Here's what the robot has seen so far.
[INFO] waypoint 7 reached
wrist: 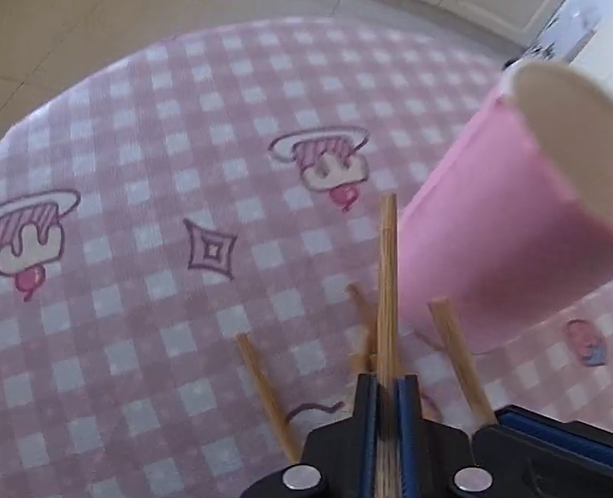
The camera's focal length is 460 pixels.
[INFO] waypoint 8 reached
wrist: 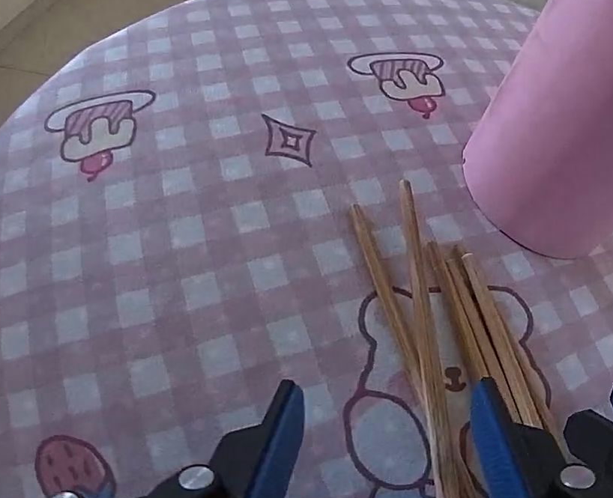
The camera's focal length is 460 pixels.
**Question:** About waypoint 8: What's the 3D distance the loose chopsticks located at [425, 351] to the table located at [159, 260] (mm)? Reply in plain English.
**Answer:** I'd say 97 mm.

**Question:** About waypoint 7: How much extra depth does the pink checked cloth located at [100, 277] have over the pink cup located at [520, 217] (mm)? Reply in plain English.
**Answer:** The gap is 57 mm.

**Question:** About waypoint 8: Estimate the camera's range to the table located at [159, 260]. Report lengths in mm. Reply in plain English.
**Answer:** 157 mm.

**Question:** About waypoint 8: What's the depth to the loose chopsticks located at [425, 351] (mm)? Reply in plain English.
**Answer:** Somewhere near 148 mm.

